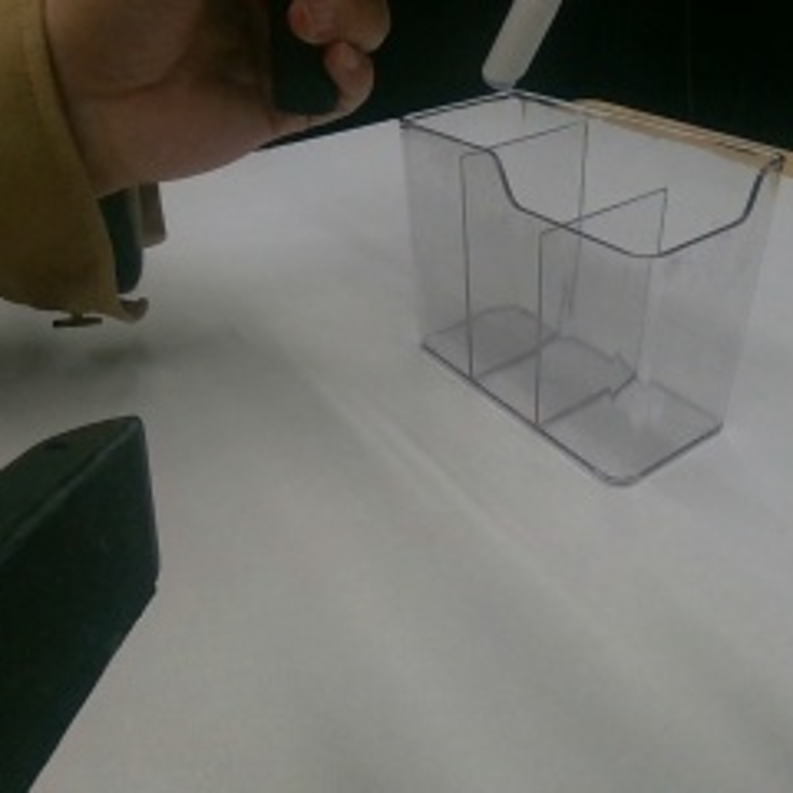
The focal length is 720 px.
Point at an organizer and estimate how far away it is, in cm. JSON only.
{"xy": [616, 335], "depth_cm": 21.7}
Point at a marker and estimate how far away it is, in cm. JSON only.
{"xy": [513, 47], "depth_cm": 21.8}
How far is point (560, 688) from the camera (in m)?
0.19
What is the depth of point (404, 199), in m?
0.49
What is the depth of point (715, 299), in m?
0.22
